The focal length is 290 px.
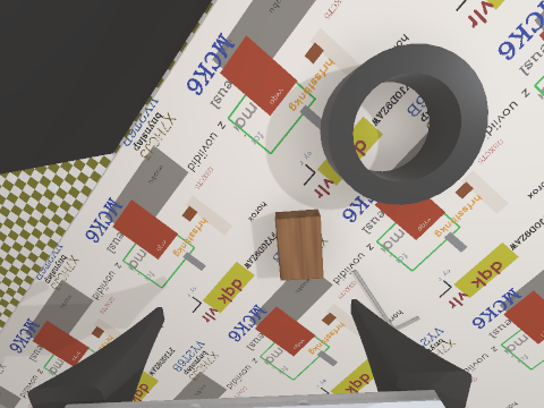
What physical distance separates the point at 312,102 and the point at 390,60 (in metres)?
0.07

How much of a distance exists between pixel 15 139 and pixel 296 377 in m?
0.74

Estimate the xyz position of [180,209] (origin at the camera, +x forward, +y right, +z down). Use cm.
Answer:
(28.5, -8.9, 0.5)

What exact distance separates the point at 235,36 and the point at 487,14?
20.1 cm

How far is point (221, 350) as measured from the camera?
0.33 metres

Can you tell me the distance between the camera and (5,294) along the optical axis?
4.252 feet

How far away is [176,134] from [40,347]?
11.86 inches

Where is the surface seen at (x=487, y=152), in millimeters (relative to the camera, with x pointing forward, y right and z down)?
(259, 191, -46)

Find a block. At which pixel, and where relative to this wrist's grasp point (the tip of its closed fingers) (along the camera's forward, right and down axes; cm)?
(299, 245), offset (11.2, 3.3, -1.7)

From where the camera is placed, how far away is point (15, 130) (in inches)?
24.21

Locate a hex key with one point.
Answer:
[380, 307]

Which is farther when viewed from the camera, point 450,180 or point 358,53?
point 358,53

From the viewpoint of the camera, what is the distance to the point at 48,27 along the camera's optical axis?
517 millimetres

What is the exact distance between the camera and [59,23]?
1.741 feet

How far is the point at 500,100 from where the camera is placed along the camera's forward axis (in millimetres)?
247

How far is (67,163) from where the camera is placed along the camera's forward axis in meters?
1.12

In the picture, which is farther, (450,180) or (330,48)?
(330,48)

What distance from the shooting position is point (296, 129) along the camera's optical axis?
0.26 m
